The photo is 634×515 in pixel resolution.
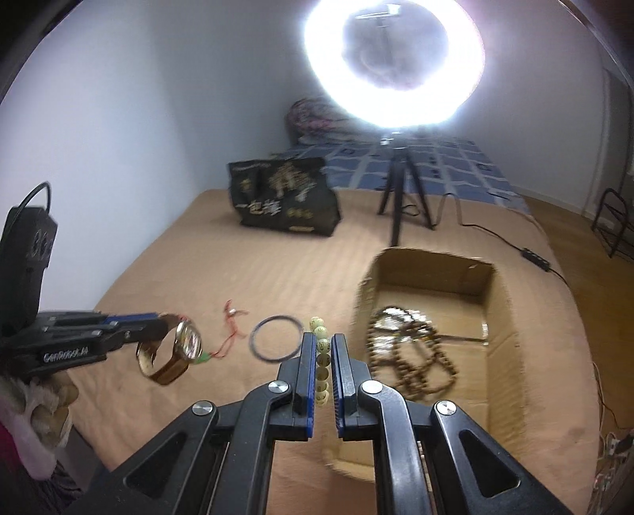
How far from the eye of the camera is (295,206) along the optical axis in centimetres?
44.5

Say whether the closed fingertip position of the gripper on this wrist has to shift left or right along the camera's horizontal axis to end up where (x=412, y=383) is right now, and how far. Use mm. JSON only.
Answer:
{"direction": "right", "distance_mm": 96}

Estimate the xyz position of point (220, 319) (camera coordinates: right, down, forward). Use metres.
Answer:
(-0.145, 0.066, 0.335)

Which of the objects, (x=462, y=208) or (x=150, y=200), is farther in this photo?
(x=150, y=200)

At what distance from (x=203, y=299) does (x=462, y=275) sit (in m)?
0.39

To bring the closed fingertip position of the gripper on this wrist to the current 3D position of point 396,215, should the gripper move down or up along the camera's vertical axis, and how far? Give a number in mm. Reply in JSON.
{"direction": "up", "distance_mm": 138}

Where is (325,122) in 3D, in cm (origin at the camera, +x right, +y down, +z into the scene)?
(2.9, -73.4, 100.2)

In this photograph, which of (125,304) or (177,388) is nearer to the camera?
(177,388)

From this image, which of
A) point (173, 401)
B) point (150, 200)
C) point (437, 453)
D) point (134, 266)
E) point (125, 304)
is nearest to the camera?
point (437, 453)

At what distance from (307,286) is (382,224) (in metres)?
0.21

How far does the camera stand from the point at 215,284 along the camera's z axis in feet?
1.29

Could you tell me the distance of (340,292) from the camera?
0.35 metres

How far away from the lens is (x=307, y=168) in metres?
0.40

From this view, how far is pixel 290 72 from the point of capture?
0.96 metres

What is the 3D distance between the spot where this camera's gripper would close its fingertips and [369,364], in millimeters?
147

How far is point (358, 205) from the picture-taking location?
536mm

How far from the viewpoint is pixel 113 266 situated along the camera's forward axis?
45.4 centimetres

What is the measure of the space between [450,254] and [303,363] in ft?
0.87

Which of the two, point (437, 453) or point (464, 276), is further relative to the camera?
point (464, 276)

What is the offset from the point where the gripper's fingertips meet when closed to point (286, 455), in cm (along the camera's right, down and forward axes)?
(-3.4, 14.4, 6.4)

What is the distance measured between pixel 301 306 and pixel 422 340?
0.17 metres

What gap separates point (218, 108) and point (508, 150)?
5.536 ft

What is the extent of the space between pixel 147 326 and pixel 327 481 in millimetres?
209

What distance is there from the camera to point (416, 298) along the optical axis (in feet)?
1.02

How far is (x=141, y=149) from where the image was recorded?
452 mm

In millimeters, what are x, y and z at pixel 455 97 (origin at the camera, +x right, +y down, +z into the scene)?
(189, -246, 230)

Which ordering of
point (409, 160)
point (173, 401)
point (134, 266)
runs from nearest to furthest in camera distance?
point (173, 401), point (409, 160), point (134, 266)
